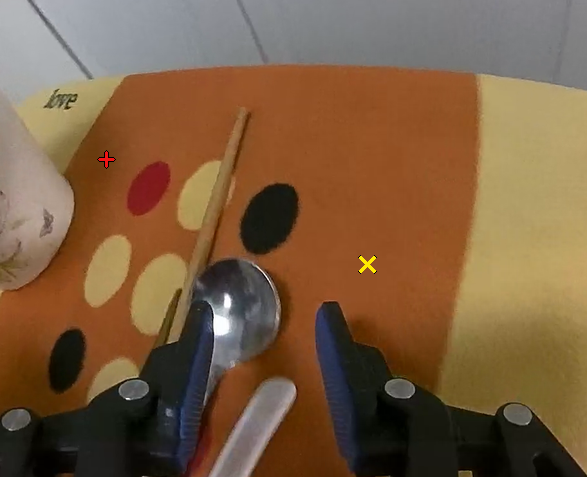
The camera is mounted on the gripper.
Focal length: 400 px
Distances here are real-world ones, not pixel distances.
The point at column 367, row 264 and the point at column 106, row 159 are nineteen centimetres apart.
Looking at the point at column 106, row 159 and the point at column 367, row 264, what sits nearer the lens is the point at column 367, row 264.
